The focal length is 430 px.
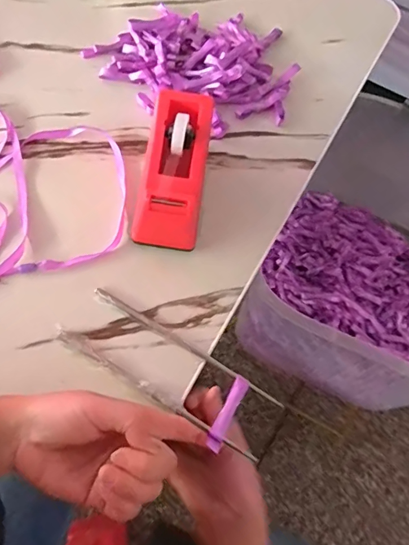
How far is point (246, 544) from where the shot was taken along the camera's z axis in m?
0.355

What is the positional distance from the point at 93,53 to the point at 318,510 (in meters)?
1.016

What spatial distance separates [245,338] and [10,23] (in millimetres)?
608

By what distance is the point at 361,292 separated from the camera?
0.794m

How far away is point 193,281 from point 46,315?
136mm

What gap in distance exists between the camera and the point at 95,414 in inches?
11.30

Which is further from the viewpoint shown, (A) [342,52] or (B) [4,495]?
(A) [342,52]

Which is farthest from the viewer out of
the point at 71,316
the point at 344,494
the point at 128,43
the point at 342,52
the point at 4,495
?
the point at 344,494

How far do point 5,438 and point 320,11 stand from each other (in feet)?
2.307

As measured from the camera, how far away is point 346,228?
88.8 cm

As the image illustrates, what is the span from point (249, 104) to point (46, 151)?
0.250m

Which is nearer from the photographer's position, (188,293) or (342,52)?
(188,293)

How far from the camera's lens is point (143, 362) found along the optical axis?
36.2 cm

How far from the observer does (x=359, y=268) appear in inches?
31.47

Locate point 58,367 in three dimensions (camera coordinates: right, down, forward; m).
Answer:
(-0.120, 0.077, 0.344)

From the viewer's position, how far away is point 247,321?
0.751m

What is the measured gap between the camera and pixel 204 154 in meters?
0.413

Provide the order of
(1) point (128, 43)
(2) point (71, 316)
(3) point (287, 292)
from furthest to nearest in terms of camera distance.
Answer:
(3) point (287, 292) > (1) point (128, 43) > (2) point (71, 316)

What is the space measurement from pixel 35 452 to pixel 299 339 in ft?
1.741

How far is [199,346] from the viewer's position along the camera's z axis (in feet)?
1.248

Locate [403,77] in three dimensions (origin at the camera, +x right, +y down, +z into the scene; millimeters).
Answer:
(682, -682, 1566)

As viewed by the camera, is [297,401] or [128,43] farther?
[297,401]

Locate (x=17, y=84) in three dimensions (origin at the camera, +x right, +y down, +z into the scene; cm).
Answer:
(-22.6, -22.6, 48.4)
